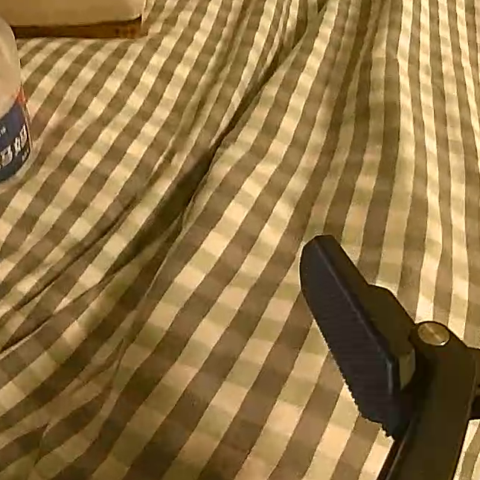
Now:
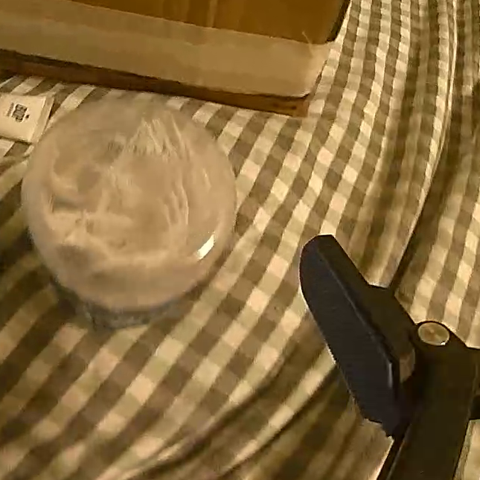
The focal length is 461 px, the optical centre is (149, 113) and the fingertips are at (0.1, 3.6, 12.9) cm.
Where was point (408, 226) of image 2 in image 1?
[229, 97]
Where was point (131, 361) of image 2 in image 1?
out of view
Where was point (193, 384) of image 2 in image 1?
[40, 223]
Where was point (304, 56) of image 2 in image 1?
out of view
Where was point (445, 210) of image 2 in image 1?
[269, 81]
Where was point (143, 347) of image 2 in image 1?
[1, 201]
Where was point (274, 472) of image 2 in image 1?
[118, 298]
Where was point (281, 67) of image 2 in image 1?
out of view
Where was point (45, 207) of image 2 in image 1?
out of view
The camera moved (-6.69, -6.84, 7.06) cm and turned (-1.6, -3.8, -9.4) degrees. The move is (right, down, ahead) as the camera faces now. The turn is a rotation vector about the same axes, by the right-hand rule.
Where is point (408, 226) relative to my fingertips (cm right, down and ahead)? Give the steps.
Match in image 1: (229, 97)
Lens distortion: too large to triangulate
Estimated depth ≈ 21.4 cm
Right of the camera ≈ 13.9 cm
Down from the camera ≈ 6.1 cm
Offset = (right, down, depth) - fingertips = (13.9, 6.1, 21.4) - (0.1, 3.6, 12.9) = (13.8, 2.5, 8.5) cm
Between the fingers? no
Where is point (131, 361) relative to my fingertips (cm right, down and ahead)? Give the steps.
Match in image 1: out of view, so can't triangulate
Estimated depth ≈ 16.9 cm
Right of the camera ≈ -0.7 cm
Down from the camera ≈ 10.1 cm
Offset = (right, down, depth) - fingertips = (-0.7, 10.1, 16.9) - (0.1, 3.6, 12.9) = (-0.8, 6.5, 4.0) cm
Between the fingers? no
